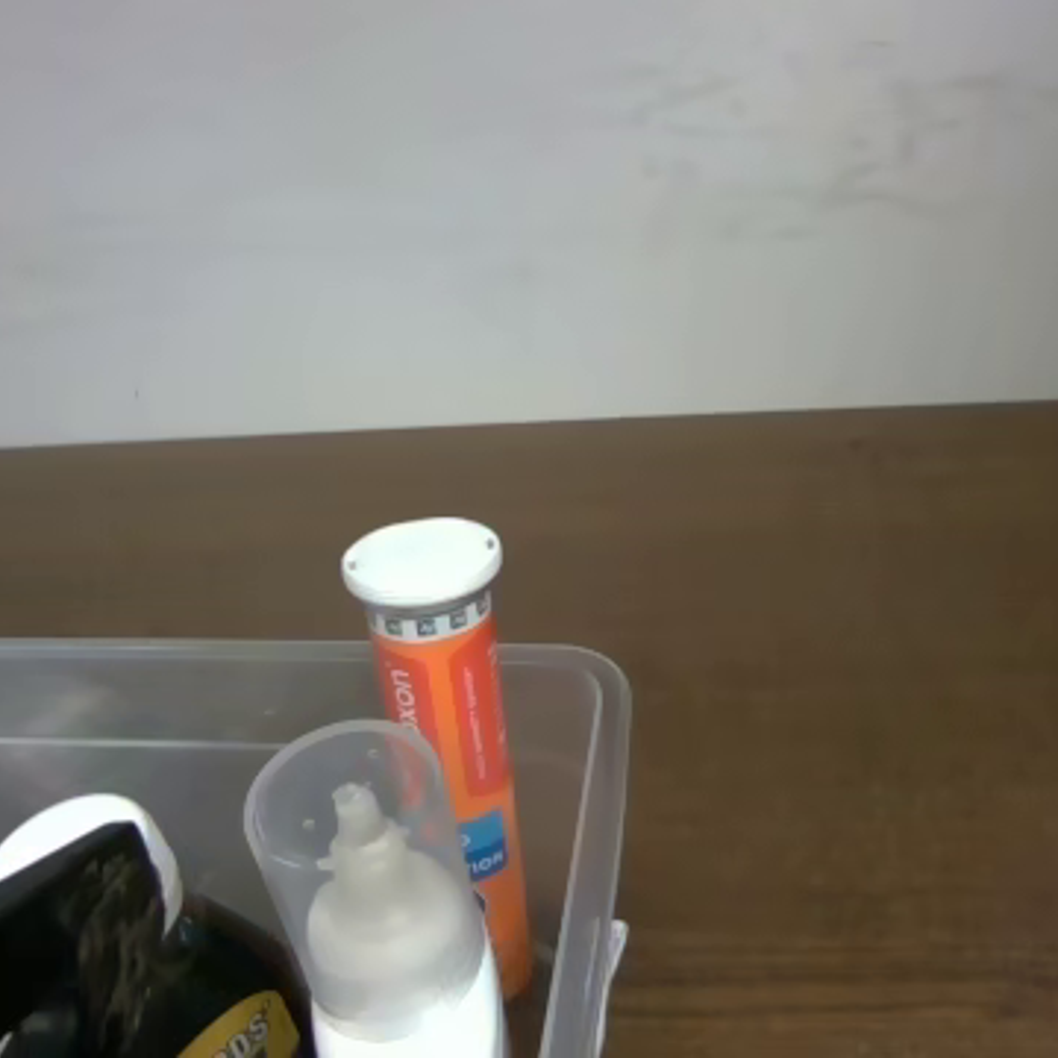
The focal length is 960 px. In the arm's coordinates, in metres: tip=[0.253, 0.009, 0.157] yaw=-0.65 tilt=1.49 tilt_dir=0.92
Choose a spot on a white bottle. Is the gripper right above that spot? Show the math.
White bottle: at (362, 868)
Spot straight below the gripper: below the picture
Error right in the picture ≈ -0.041 m
Error up in the picture ≈ 0.036 m
Picture right, in the arm's axes = (cos(yaw), sin(yaw)) = (cos(-0.65), sin(-0.65)) = (0.796, -0.605)
Picture up, in the arm's axes = (-sin(yaw), cos(yaw)) = (0.605, 0.796)
Move = error right · picture right + error up · picture up = -0.041 · (0.796, -0.605) + 0.036 · (0.605, 0.796) = (-0.011, 0.053) m
New position = tip + move = (0.253, 0.009) + (-0.011, 0.053) = (0.242, 0.062) m
Distance to move = √((-0.011)² + 0.053²) = 0.054 m
Lined up (within 0.02 m)? 0.054 ≥ 0.02, so no
